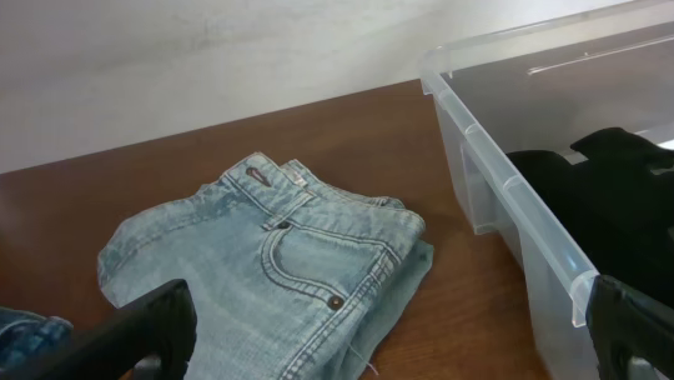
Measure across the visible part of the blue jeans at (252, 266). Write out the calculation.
Actual span ≈ 25.6 cm
Edges: (99, 266), (429, 266)
Span in pixels = 429 - 99 = 330 px
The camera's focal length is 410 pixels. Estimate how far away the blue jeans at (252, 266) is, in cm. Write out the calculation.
Depth = focal length · actual span / span in pixels = 410 · 25.6 / 330 = 31.8 cm
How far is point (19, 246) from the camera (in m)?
0.442
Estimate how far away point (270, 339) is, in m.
0.229
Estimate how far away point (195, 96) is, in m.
0.600
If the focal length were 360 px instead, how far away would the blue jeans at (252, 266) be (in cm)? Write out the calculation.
Depth = focal length · actual span / span in pixels = 360 · 25.6 / 330 = 27.9 cm
